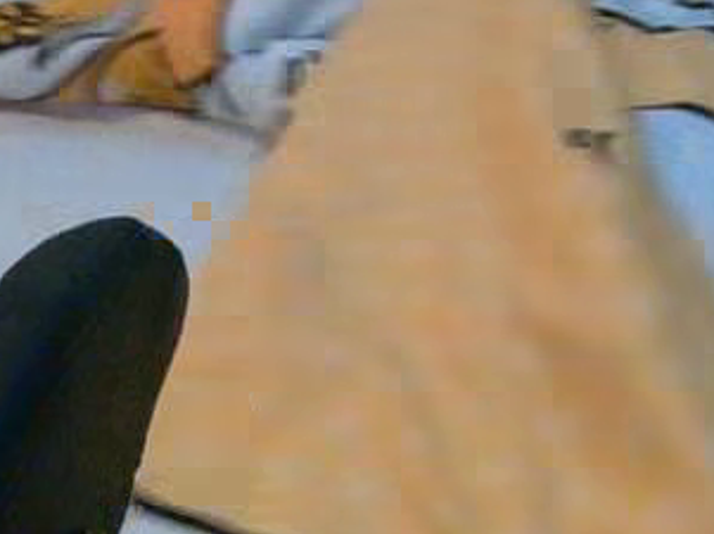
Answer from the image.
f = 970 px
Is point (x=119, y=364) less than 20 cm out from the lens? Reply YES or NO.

YES

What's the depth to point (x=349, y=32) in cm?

~44.6 cm

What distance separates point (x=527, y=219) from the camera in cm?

~32.2 cm

